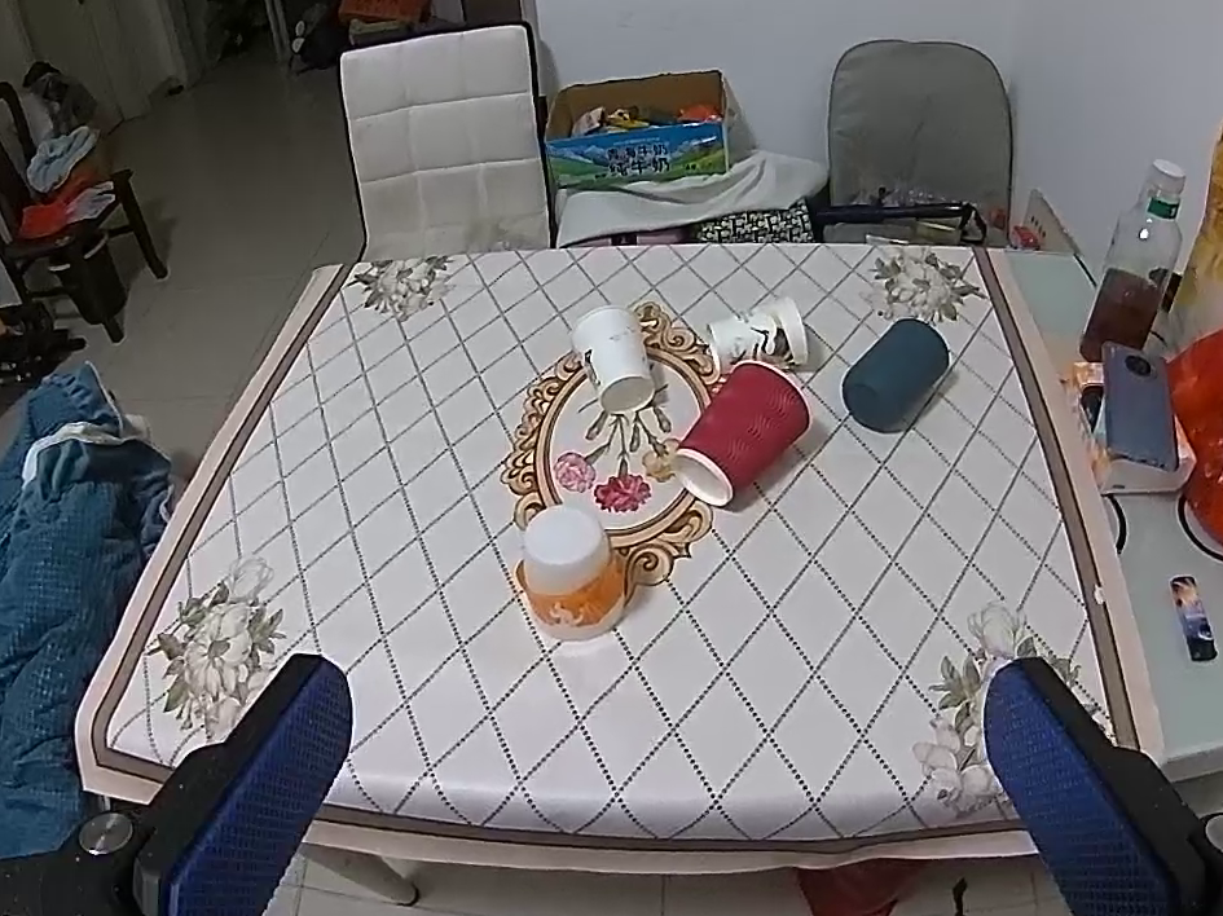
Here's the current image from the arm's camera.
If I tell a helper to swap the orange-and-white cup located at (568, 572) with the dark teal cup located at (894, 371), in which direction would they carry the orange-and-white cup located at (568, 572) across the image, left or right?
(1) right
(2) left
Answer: (1)
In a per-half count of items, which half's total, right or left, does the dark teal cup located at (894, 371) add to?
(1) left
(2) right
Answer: (2)
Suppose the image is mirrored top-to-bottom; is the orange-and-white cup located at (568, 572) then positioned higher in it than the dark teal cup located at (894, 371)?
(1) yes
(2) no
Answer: (1)
